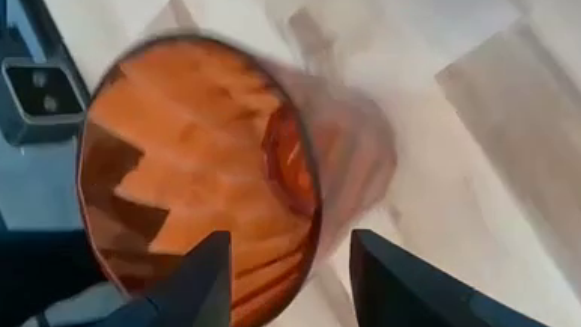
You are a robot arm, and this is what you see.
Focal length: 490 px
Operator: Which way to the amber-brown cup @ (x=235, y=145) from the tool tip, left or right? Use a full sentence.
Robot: The amber-brown cup @ (x=235, y=145) lies to the gripper's left.
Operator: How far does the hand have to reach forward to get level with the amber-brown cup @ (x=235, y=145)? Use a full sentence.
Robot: Moving straight along its axis, the tool tip reaches the level of the amber-brown cup @ (x=235, y=145) after 11.8 centimetres.
